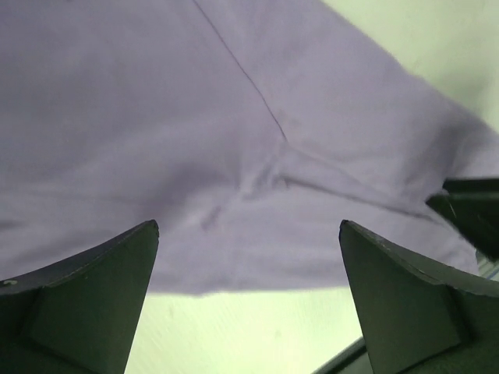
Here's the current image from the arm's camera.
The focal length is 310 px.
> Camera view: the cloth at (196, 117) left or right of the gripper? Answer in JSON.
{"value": "left"}
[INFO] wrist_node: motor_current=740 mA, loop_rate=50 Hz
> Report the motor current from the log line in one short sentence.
The motor current is 740 mA.
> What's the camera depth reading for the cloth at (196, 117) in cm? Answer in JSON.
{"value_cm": 20.8}
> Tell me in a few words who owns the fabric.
Can't tell from the photo.
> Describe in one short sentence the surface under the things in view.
They are on a pale, whitish surface with a slight yellow-green tint.
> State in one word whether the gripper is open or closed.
Open
